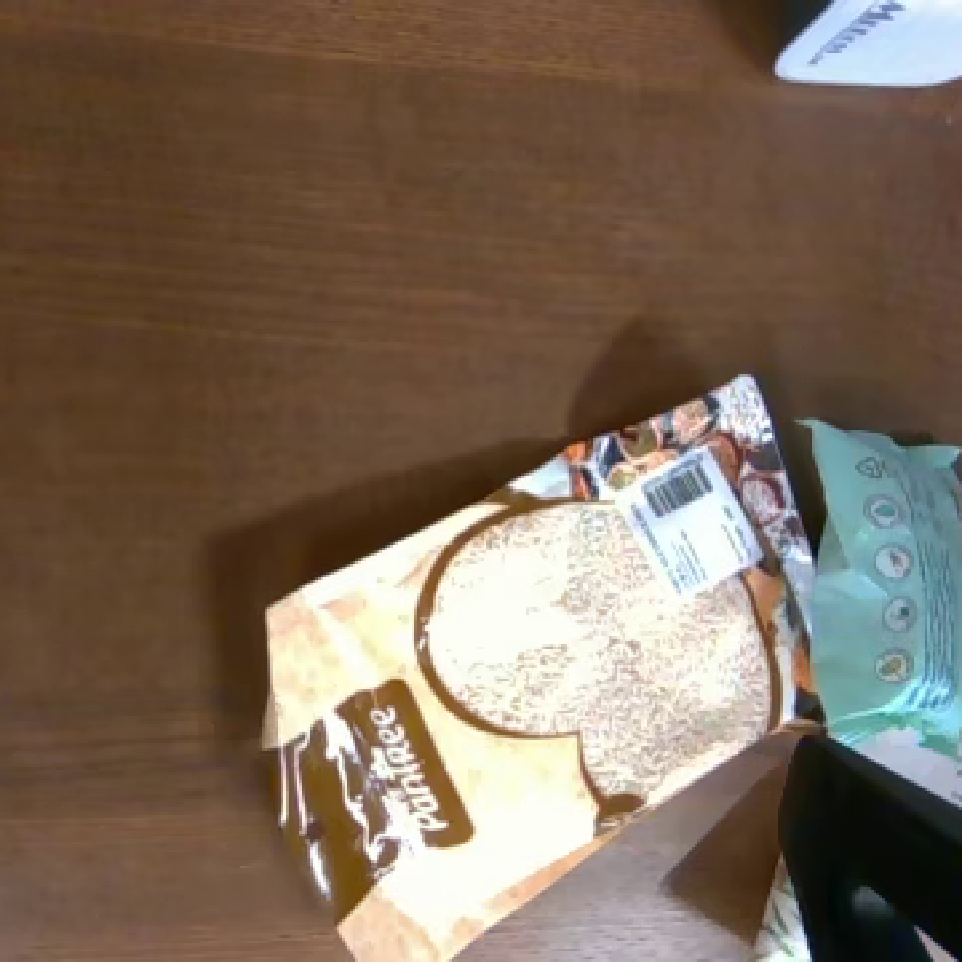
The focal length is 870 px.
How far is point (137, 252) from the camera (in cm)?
31.3
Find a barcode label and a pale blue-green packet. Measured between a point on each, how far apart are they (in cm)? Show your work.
Barcode label: at (680, 506), depth ~ 33.2 cm
Pale blue-green packet: at (893, 591), depth ~ 30.3 cm
Difference across the image ~ 7.2 cm
Depth difference = 33.2 - 30.3 = 2.9 cm
Distance = sqrt(difference across the image**2 + depth difference**2) = sqrt(7.2**2 + 2.9**2) = 7.8 cm
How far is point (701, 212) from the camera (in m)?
0.345
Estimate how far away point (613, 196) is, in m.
0.339
